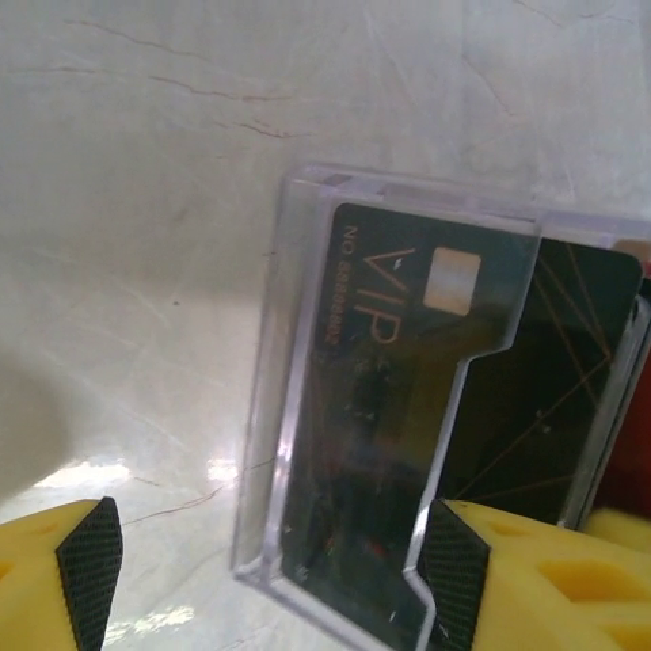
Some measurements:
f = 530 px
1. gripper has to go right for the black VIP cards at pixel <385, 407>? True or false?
true
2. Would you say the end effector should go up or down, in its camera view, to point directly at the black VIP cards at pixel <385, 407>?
up
